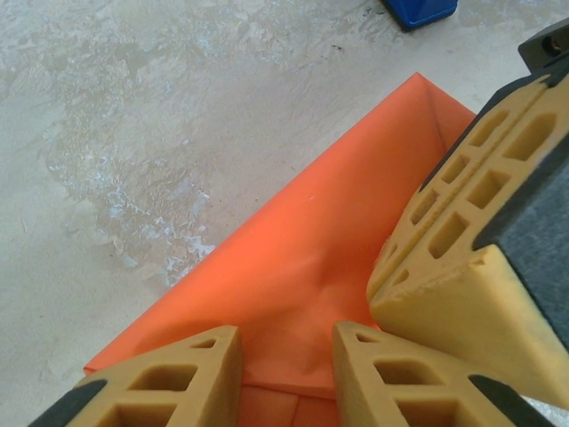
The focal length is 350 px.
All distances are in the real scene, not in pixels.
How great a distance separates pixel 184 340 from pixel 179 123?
0.228 meters

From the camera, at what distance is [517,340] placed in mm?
58

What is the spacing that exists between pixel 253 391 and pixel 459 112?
0.368ft

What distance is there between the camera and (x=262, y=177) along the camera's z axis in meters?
0.270

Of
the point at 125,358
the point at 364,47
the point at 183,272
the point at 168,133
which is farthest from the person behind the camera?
the point at 364,47

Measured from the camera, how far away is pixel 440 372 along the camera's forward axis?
6.4 cm

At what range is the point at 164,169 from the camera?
264mm

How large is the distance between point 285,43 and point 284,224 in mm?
261

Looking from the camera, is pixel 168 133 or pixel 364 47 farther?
pixel 364 47

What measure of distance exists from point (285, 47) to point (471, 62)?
0.583ft

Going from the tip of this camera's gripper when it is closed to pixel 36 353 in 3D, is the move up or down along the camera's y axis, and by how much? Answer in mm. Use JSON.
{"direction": "down", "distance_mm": 57}

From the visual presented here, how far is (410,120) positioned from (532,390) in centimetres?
8.2

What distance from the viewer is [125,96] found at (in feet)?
0.914

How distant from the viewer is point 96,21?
29.7 centimetres

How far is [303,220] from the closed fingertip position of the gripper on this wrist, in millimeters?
33

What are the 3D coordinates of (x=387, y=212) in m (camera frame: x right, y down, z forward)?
(0.032, 0.000, 0.105)

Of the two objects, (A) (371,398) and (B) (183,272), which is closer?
(A) (371,398)

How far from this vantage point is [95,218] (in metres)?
0.248

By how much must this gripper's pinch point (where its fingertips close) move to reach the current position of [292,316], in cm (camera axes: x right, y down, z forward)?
(0.2, -0.6, -0.1)

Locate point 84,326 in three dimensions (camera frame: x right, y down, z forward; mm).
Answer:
(-130, 76, 227)

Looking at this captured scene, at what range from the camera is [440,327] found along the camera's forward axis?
7.0 cm

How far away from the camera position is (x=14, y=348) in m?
0.219

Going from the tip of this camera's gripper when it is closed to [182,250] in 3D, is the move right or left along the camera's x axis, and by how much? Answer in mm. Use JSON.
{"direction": "left", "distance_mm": 71}

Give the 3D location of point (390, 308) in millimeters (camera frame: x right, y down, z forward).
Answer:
(25, 22, 79)

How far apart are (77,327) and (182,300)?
7.12 inches

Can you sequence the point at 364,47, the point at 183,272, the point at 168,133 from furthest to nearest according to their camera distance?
the point at 364,47, the point at 168,133, the point at 183,272
